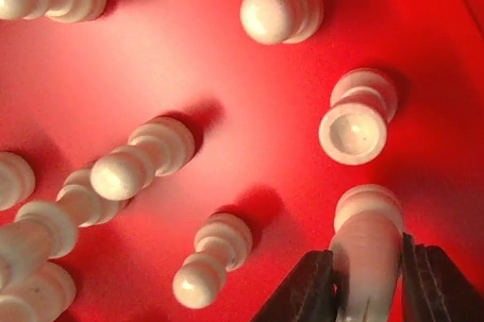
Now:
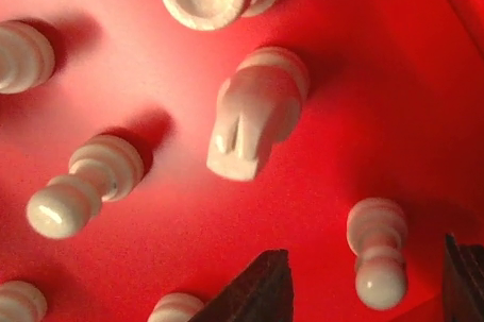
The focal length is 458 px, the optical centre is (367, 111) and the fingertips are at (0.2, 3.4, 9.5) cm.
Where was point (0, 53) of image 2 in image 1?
[161, 146]
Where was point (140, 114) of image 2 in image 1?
[254, 195]
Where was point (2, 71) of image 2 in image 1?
[162, 159]
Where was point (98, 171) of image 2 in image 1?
[223, 248]
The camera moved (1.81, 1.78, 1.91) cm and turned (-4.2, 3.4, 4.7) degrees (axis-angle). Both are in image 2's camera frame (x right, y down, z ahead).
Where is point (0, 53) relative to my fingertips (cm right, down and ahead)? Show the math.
In image 1: (161, 146)
Lens distortion: small
Without the rotation = (161, 146) rotated by (4.2, -3.4, -4.7) degrees = (131, 131)
Disparity in x = 131 - 0 = 131 px
Pixels from centre = 131 - 367 = -236 px
Depth = (focal length * move right - pixels from centre * move ahead) / disparity = (458 * 1.81 - (-236) * 1.91) / 131 = (828.98 - (-450.76)) / 131 = 1279.74 / 131 = 9.8 cm
Right of the camera = (x - centre x) * depth / focal length = (0 - 367) * 9.8 / 458 = -7.9 cm
Down from the camera = (y - centre y) * depth / focal length = (53 - 111) * 9.8 / 458 = -1.2 cm
From the fingertips = (right, down, depth) - fingertips = (-7.9, -1.2, 9.8) - (0.2, 3.4, 9.5) = (-8.1, -4.6, 0.3) cm
Is that point where the fingertips would close? no
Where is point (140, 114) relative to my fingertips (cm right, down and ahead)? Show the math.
In image 1: (254, 195)
Lens distortion: small
Without the rotation = (254, 195) rotated by (4.2, -3.4, -4.7) degrees = (232, 172)
Disparity in x = 232 - 140 = 92 px
Pixels from centre = 232 - 367 = -135 px
Depth = (focal length * move right - pixels from centre * move ahead) / disparity = (458 * 1.81 - (-135) * 1.91) / 92 = (828.98 - (-257.85)) / 92 = 1086.83 / 92 = 11.8 cm
Right of the camera = (x - centre x) * depth / focal length = (140 - 367) * 11.8 / 458 = -5.8 cm
Down from the camera = (y - centre y) * depth / focal length = (114 - 111) * 11.8 / 458 = 0.1 cm
From the fingertips = (right, down, depth) - fingertips = (-5.8, 0.1, 11.8) - (0.2, 3.4, 9.5) = (-6.0, -3.3, 2.3) cm
Is that point where the fingertips would close? no
